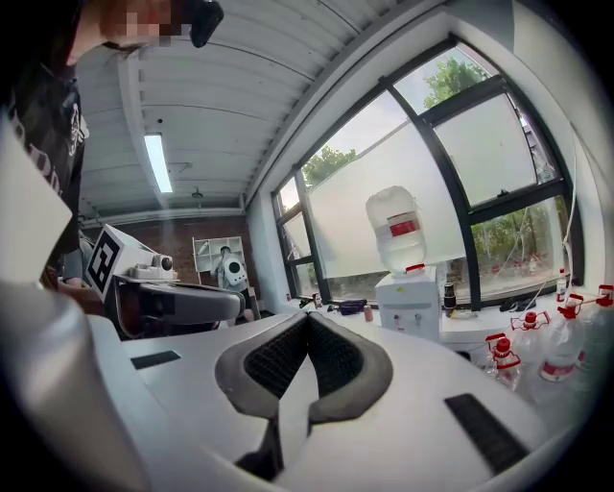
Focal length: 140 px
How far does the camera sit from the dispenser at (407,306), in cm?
It's 60.4 cm away.
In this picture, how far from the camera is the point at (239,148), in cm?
191.9 cm from the camera.
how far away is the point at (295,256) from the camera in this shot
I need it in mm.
2633 mm from the camera.
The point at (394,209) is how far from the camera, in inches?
Roughly 26.2 in.
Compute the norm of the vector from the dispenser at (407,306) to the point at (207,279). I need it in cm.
Close to 320.0 cm.
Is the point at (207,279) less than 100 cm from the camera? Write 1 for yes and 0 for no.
0
